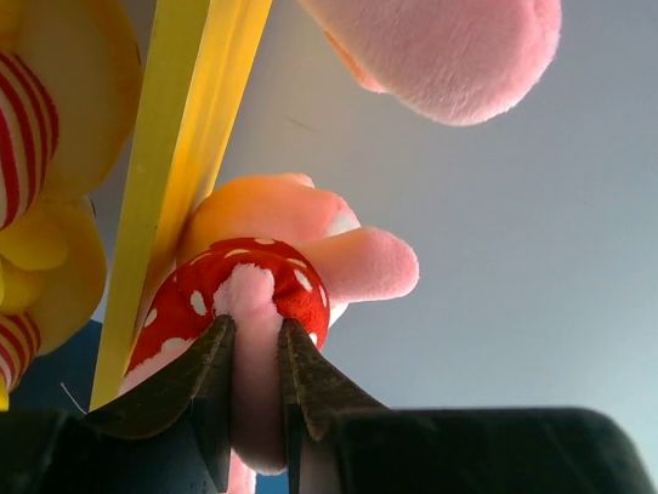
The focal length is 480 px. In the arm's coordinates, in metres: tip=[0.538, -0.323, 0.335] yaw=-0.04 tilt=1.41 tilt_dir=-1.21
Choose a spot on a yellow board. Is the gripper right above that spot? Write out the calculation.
Yellow board: pixel (209, 20)
Where the gripper would land: (224, 316)
Error right in the picture ≈ 0.076 m (measured in the arm's xy plane; from this camera angle, the point appears left of the landing spot)
Error up in the picture ≈ -0.001 m
Picture right, in the arm's axes = (cos(yaw), sin(yaw)) = (cos(-0.04), sin(-0.04)) = (0.999, -0.040)
Picture up, in the arm's axes = (-sin(yaw), cos(yaw)) = (0.040, 0.999)
Move = error right × picture right + error up × picture up = 0.076 × (0.999, -0.040) + (-0.001) × (0.040, 0.999) = (0.076, -0.004) m
Target = tip + move = (0.538, -0.323) + (0.076, -0.004) = (0.614, -0.327) m
Distance to move = √(0.076² + (-0.004)²) = 0.076 m
Lined up (within 0.02 m)? 0.076 ≥ 0.02, so no
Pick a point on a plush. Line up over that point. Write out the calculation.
Plush: pixel (274, 248)
Where the gripper would land: (224, 316)
Error right in the picture ≈ 0.017 m
Error up in the picture ≈ -0.027 m (measured in the arm's xy plane; from this camera angle, the point appears above the landing spot)
Picture right, in the arm's axes = (cos(yaw), sin(yaw)) = (cos(-0.04), sin(-0.04)) = (0.999, -0.040)
Picture up, in the arm's axes = (-sin(yaw), cos(yaw)) = (0.040, 0.999)
Move = error right × picture right + error up × picture up = 0.017 × (0.999, -0.040) + (-0.027) × (0.040, 0.999) = (0.016, -0.028) m
Target = tip + move = (0.538, -0.323) + (0.016, -0.028) = (0.554, -0.351) m
Distance to move = √(0.016² + (-0.028)²) = 0.032 m
Lined up before the move (within 0.02 m)? 0.032 ≥ 0.02, so no
